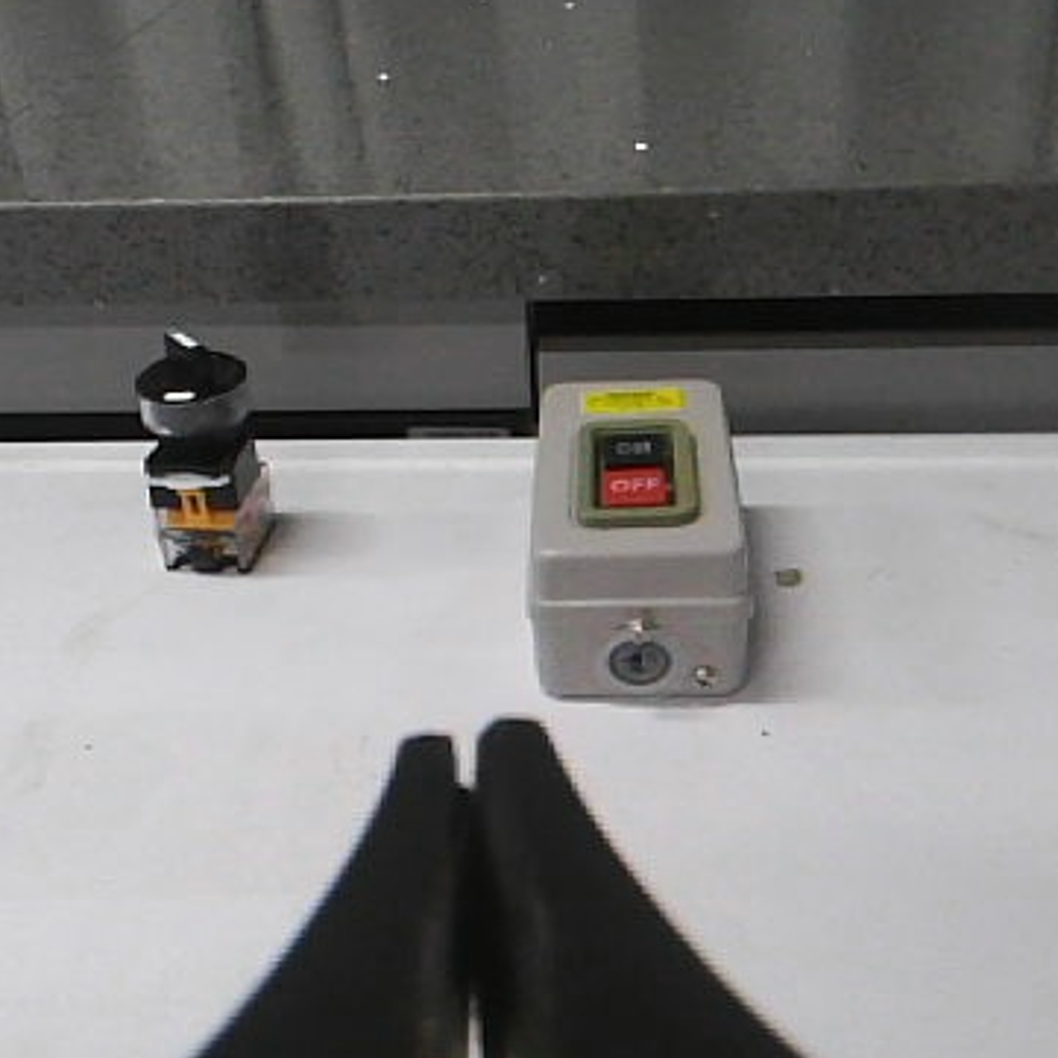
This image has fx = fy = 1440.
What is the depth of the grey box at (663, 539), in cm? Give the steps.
True span ~ 5.6 cm
Endpoints: (531, 539), (748, 539)
Span in the image = 748 - 531 = 217 px
Depth = focal length * true span / span in the image = 1440 * 5.6 / 217 = 37.2 cm
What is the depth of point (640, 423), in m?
0.425
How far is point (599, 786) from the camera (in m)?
0.366
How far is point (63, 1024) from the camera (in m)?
0.313
